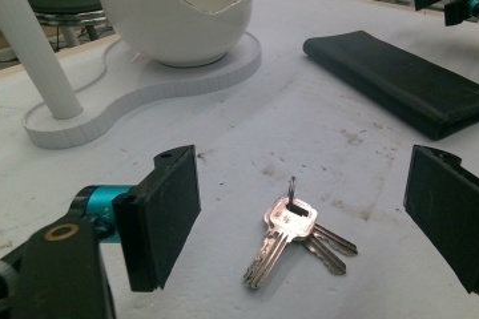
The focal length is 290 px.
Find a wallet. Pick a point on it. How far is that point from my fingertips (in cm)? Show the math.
Where the fingertips would meet: at (301, 178), depth ≈ 11.4 cm
Wallet: at (439, 103), depth ≈ 23.4 cm
Ahead = object depth - fingertip depth = 23.4 - 11.4 = 12.0 cm
Right of the fingertips ≈ 12.3 cm
Down from the fingertips ≈ -5.4 cm
Total distance = √(ahead² + right² + down²) = √(12.0² + 12.3² + (-5.4)²) = 18.0 cm
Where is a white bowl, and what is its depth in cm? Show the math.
Location: (184, 31)
Opposite edges: (116, 33), (244, 33)
Apparent span = 244 - 116 = 128 px
True span ≈ 11.3 cm
Distance = focal length · true span / apparent span = 290 · 11.3 / 128 = 25.6 cm
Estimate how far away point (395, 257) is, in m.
0.153
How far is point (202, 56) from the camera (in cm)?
26.9
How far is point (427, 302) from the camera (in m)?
0.136
